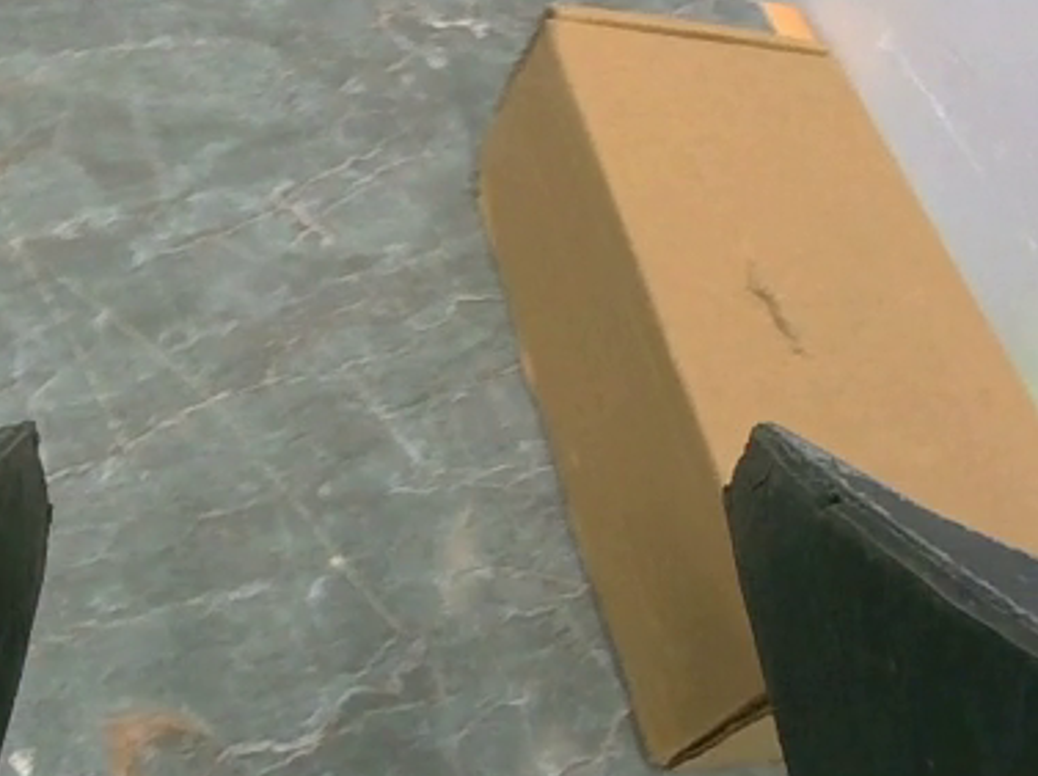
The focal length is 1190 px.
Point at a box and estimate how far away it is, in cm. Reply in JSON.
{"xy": [733, 284], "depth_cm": 26.1}
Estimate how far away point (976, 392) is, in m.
0.260
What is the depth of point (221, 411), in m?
0.265
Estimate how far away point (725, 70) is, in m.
0.311
